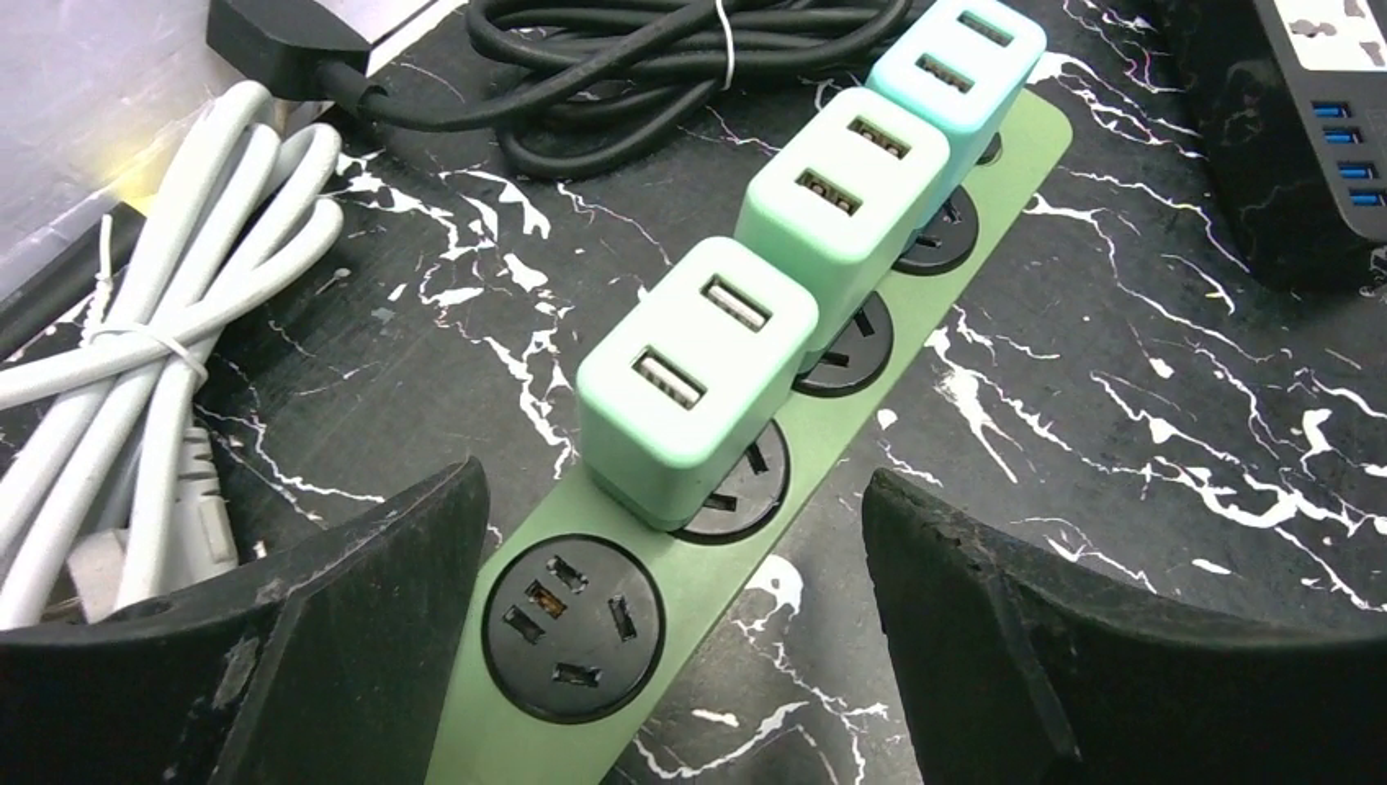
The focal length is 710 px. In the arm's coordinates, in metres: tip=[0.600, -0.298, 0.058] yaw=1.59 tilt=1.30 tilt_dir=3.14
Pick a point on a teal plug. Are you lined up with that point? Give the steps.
Teal plug: pixel (686, 375)
Where the gripper would land if it went straight down: (669, 483)
Error right in the picture ≈ -0.001 m
Error up in the picture ≈ 0.005 m
Picture right, in the arm's axes = (cos(yaw), sin(yaw)) = (cos(1.59), sin(1.59)) = (-0.019, 1.000)
Picture up, in the arm's axes = (-sin(yaw), cos(yaw)) = (-1.000, -0.019)
Move = error right · picture right + error up · picture up = -0.001 · (-0.019, 1.000) + 0.005 · (-1.000, -0.019) = (-0.005, -0.001) m
New position = tip + move = (0.600, -0.298) + (-0.005, -0.001) = (0.595, -0.299) m
Distance to move = √((-0.005)² + (-0.001)²) = 0.005 m
Lined up (within 0.02 m)? 0.005 < 0.02, so yes
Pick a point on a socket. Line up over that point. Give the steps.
Socket: pixel (574, 605)
Where the gripper would land if it went straight down: (669, 483)
Error right in the picture ≈ -0.018 m
Error up in the picture ≈ -0.025 m
Picture right, in the arm's axes = (cos(yaw), sin(yaw)) = (cos(1.59), sin(1.59)) = (-0.019, 1.000)
Picture up, in the arm's axes = (-sin(yaw), cos(yaw)) = (-1.000, -0.019)
Move = error right · picture right + error up · picture up = -0.018 · (-0.019, 1.000) + (-0.025) · (-1.000, -0.019) = (0.025, -0.018) m
New position = tip + move = (0.600, -0.298) + (0.025, -0.018) = (0.625, -0.316) m
Distance to move = √(0.025² + (-0.018)²) = 0.031 m
Lined up before the move (within 0.02 m)? 0.031 ≥ 0.02, so no
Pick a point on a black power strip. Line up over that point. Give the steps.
Black power strip: pixel (1283, 58)
Where the gripper would land if it went straight down: (669, 483)
Error right in the picture ≈ 0.191 m
Error up in the picture ≈ 0.143 m
Picture right, in the arm's axes = (cos(yaw), sin(yaw)) = (cos(1.59), sin(1.59)) = (-0.019, 1.000)
Picture up, in the arm's axes = (-sin(yaw), cos(yaw)) = (-1.000, -0.019)
Move = error right · picture right + error up · picture up = 0.191 · (-0.019, 1.000) + 0.143 · (-1.000, -0.019) = (-0.147, 0.188) m
New position = tip + move = (0.600, -0.298) + (-0.147, 0.188) = (0.453, -0.110) m
Distance to move = √((-0.147)² + 0.188²) = 0.239 m
Lined up before the move (within 0.02 m)? 0.239 ≥ 0.02, so no
